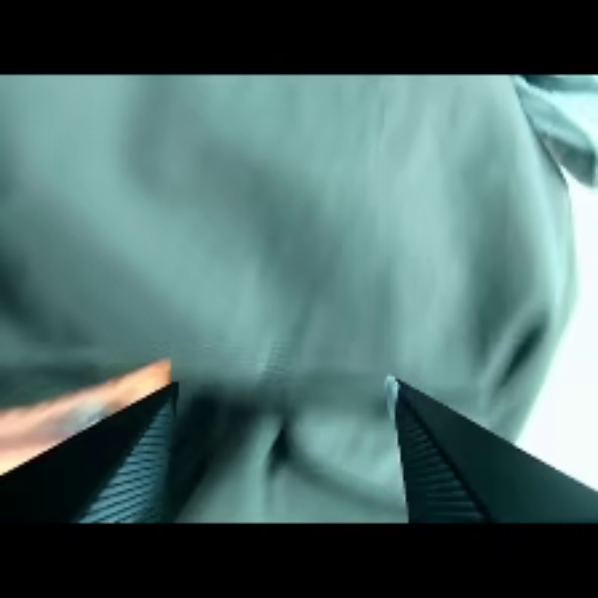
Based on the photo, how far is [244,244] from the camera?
0.807ft

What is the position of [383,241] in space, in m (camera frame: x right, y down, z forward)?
(0.044, -0.029, 0.271)

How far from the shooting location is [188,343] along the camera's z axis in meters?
0.245

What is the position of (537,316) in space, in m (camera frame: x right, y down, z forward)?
(0.127, 0.003, 0.315)

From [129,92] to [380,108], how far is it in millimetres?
100

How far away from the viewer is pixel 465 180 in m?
0.280

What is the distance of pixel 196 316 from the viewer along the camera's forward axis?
0.800 feet

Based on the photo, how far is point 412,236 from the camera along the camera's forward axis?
0.277 m

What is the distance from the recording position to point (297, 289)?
26.0cm

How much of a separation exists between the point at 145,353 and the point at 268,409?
5.8cm

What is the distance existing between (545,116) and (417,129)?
0.235 ft

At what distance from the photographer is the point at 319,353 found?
0.886 ft

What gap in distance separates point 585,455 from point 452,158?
195mm

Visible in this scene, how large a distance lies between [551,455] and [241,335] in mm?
197

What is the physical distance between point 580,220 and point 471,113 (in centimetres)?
8.8

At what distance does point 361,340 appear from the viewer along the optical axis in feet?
0.909

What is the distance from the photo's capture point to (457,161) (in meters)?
0.276

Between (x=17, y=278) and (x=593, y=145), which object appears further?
(x=593, y=145)

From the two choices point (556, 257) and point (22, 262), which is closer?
point (22, 262)

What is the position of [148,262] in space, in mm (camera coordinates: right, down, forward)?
(-47, -17, 232)
